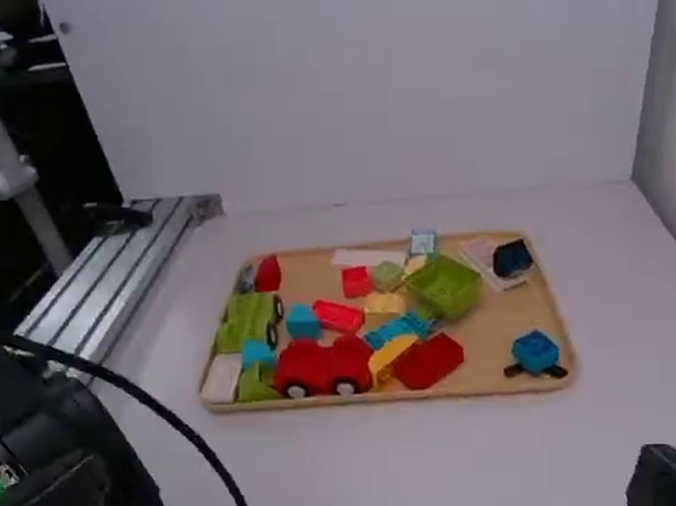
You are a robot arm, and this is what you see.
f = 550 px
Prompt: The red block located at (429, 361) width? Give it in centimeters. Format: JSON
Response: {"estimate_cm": 4.3}

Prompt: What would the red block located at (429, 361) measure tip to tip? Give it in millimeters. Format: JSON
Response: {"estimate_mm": 67}

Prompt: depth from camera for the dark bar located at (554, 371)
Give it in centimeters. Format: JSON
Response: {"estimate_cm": 52.2}

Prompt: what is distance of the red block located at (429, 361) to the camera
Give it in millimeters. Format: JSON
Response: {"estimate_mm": 535}

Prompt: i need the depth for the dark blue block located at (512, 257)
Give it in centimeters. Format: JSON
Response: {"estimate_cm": 60.8}

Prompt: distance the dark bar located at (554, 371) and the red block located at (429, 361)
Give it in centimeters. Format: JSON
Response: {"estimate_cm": 11.8}

